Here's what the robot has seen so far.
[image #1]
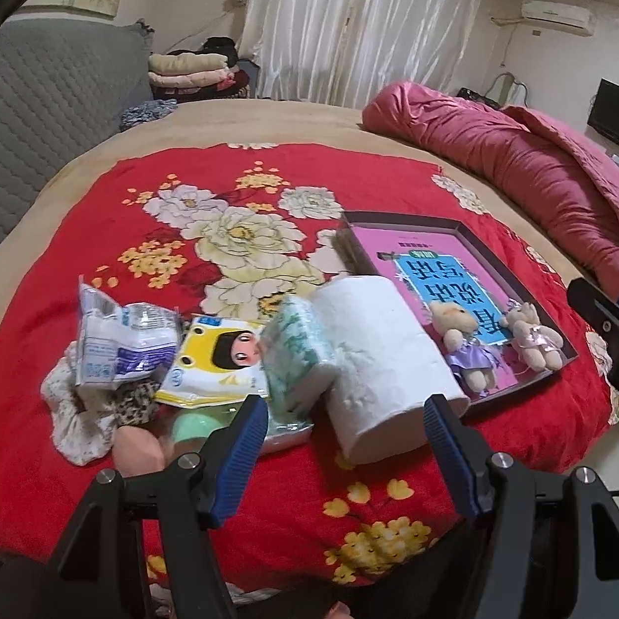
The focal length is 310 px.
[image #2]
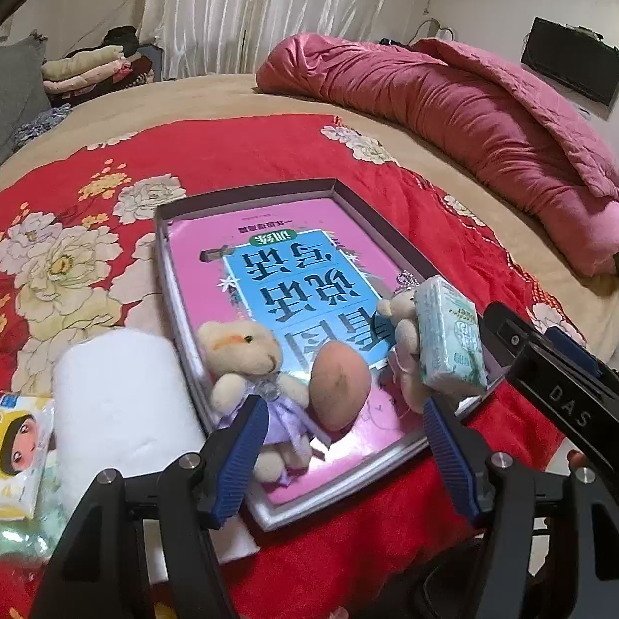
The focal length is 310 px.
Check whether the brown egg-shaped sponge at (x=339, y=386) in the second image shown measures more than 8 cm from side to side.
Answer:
nope
